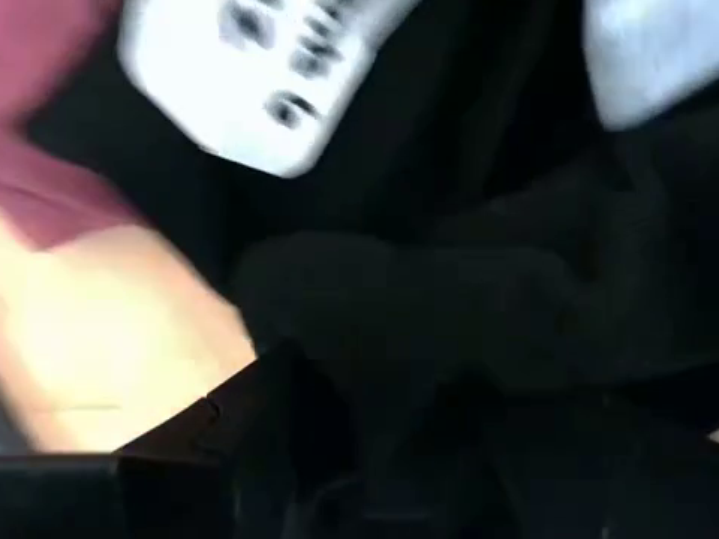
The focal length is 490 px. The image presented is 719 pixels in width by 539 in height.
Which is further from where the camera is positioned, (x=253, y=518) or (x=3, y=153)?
(x=3, y=153)

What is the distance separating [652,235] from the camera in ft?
0.312

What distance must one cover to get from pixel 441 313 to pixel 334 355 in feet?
0.077

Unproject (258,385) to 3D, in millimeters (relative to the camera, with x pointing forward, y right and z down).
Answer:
(77, -16, 19)

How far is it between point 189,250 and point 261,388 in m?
0.037

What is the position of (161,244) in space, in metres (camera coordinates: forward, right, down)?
(0.128, -0.053, -0.007)

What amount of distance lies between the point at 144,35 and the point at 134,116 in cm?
1.6

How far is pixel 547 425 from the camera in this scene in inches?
2.97

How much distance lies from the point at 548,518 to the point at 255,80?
0.280 ft

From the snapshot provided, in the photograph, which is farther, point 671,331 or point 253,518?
point 671,331

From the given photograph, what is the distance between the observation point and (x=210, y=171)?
9.1 cm

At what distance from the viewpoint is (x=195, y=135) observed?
85mm

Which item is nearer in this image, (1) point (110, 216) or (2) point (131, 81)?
(2) point (131, 81)

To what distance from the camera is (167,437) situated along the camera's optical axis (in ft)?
0.199

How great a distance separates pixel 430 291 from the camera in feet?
0.328

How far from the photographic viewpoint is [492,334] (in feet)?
0.323

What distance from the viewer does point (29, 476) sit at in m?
0.034

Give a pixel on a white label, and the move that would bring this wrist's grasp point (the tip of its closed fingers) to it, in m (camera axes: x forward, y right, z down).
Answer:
(264, 68), offset (-0.029, -0.022, -0.053)
